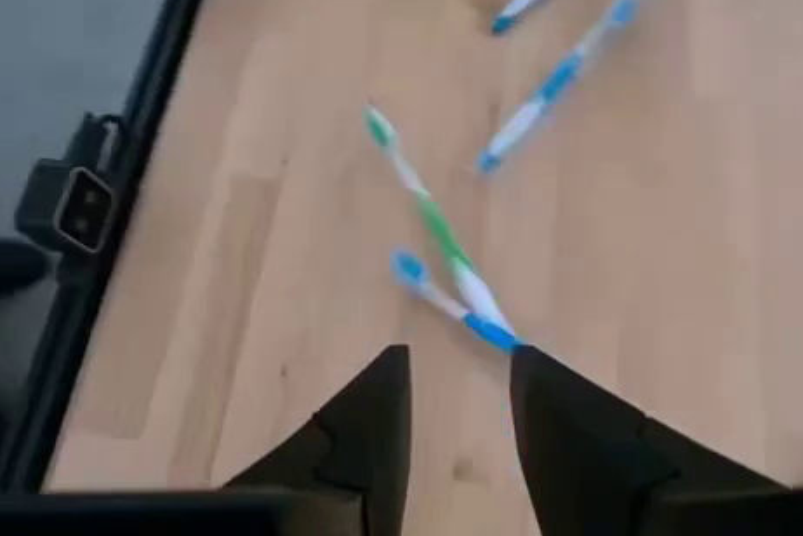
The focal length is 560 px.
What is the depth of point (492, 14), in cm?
43.5
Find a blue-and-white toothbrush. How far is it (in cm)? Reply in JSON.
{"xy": [619, 14], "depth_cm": 43.6}
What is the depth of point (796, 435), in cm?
34.5
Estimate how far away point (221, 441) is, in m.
0.34
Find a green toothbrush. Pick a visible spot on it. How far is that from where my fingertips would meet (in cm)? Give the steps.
Where the fingertips would meet: pixel (469, 370), depth ≈ 10.9 cm
Green toothbrush: pixel (473, 288), depth ≈ 36.5 cm
Ahead = object depth - fingertip depth = 36.5 - 10.9 = 25.6 cm
Right of the fingertips ≈ 2.8 cm
Down from the fingertips ≈ -0.9 cm
Straight-line distance = √(ahead² + right² + down²) = √(25.6² + 2.8² + (-0.9)²) = 25.8 cm
